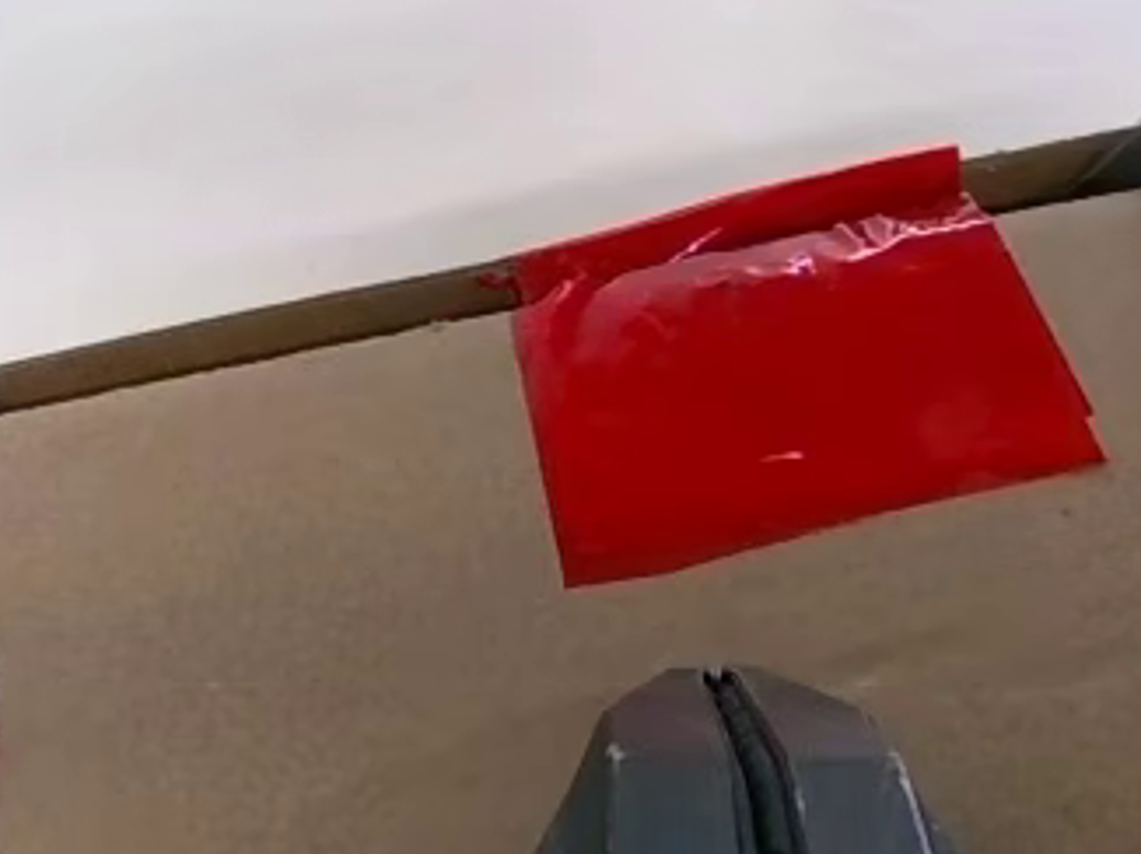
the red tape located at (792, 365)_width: 0.047 m
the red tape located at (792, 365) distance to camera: 0.124 m
